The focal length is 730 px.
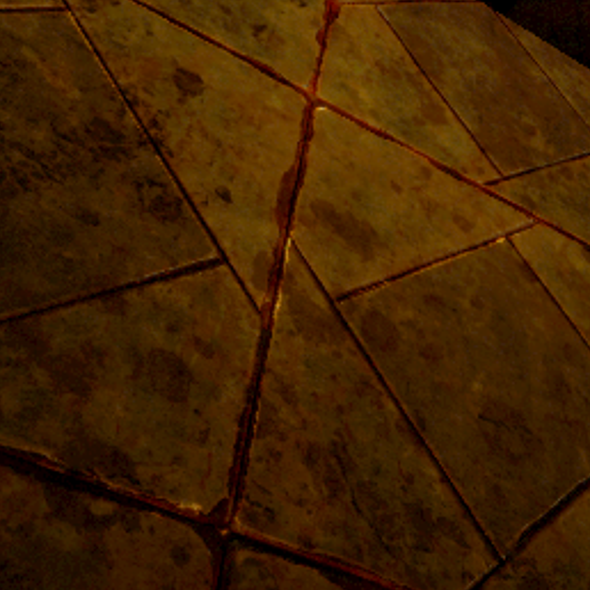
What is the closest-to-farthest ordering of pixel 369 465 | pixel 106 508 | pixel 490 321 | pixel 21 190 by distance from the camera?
pixel 106 508
pixel 21 190
pixel 369 465
pixel 490 321

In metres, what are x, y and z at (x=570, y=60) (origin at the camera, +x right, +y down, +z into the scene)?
(0.95, -0.82, 2.65)

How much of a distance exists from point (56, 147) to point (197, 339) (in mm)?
446

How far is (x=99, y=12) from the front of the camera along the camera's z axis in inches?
61.7

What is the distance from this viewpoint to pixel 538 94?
2.39 meters

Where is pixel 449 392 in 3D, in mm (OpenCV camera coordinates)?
(308, 198, 1513)

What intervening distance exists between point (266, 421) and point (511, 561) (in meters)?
0.53

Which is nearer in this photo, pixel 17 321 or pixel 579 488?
pixel 17 321

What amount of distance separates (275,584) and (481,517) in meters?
0.46

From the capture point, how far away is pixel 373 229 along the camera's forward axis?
166 centimetres

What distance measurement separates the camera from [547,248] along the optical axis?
77.4 inches

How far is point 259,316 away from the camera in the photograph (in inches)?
53.7

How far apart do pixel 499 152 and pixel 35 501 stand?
1.60 m

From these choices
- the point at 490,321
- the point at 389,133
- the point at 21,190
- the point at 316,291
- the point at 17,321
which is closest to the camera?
the point at 17,321

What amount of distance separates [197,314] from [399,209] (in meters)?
0.65

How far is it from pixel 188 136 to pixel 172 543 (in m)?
0.83

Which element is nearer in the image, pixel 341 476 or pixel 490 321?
pixel 341 476

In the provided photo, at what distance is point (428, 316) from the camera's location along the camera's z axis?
5.24 ft

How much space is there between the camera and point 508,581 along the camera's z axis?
1.34 metres

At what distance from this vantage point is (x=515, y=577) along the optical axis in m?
1.36

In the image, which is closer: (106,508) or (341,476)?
(106,508)

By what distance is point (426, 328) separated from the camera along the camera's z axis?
5.17 ft

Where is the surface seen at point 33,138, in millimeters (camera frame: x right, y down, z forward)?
(-481, -286, 1307)
